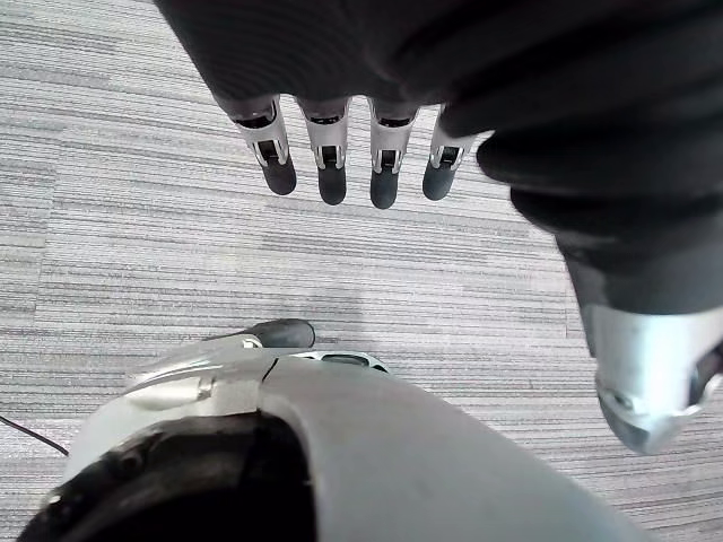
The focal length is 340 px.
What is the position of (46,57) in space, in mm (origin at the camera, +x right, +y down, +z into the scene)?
(-516, -356, 534)

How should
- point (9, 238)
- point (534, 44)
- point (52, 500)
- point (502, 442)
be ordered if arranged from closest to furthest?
1. point (534, 44)
2. point (52, 500)
3. point (502, 442)
4. point (9, 238)

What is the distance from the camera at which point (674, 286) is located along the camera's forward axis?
66 mm

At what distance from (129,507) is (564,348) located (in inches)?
29.53

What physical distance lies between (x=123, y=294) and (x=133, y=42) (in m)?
0.415

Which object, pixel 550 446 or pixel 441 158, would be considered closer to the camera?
pixel 441 158

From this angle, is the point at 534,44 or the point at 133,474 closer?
the point at 534,44

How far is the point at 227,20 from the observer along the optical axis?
0.062 meters

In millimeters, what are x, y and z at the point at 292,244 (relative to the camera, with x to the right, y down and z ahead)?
(-136, -63, 585)

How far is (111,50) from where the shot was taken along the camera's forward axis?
1.819ft

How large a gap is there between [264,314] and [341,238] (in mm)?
183

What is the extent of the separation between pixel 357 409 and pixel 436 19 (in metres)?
0.111

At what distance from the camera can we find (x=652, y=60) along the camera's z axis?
0.046 meters

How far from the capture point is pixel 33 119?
0.524 m

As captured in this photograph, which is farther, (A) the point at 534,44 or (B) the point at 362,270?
(B) the point at 362,270

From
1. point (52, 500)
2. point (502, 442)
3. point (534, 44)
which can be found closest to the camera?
point (534, 44)

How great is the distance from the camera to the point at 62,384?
1.668 ft

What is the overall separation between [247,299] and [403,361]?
11.31 inches

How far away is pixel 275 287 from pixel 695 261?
0.557m

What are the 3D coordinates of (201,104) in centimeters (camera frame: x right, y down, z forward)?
(-28.5, -29.6, 57.6)

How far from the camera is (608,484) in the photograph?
68.0 cm

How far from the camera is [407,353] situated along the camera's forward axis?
61.1 centimetres

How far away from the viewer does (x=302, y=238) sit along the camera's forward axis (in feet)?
1.934
